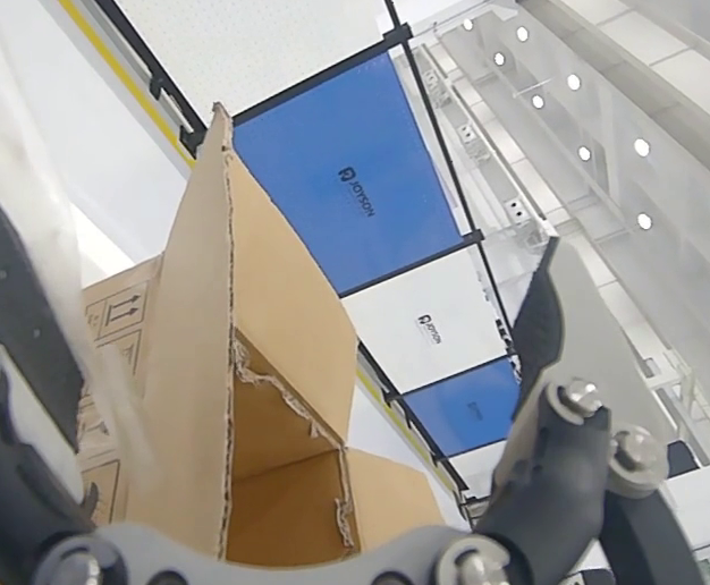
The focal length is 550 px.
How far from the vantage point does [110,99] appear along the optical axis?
75.54 inches

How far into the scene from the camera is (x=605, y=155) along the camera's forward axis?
368.31 inches

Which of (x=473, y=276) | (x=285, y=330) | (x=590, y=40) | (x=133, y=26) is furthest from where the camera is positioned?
(x=590, y=40)

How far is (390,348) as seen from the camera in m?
4.063

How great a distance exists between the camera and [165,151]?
2.254 metres

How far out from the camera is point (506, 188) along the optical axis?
8979 mm

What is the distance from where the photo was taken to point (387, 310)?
147.32 inches

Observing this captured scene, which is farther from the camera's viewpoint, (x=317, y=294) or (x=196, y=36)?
(x=196, y=36)

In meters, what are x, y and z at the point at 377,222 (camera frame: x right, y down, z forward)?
(0.130, -0.401, 3.131)

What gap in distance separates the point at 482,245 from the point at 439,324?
75.0 centimetres

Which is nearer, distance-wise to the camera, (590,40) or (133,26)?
(133,26)

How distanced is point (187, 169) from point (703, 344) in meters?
8.518

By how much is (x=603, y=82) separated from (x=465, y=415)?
623.9 centimetres

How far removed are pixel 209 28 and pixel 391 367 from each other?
2.871 metres

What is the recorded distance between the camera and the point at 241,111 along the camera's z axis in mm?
2417

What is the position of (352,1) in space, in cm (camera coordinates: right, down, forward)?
(0.0, -120.7, 213.3)

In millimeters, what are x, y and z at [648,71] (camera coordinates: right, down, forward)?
(4080, -3066, 7647)

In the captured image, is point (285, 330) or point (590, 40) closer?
point (285, 330)

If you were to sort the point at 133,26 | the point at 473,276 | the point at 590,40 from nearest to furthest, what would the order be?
the point at 133,26, the point at 473,276, the point at 590,40

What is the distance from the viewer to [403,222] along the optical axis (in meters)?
3.171

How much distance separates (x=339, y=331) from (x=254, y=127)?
7.032 feet

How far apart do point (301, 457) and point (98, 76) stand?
1884mm

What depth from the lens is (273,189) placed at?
2813mm
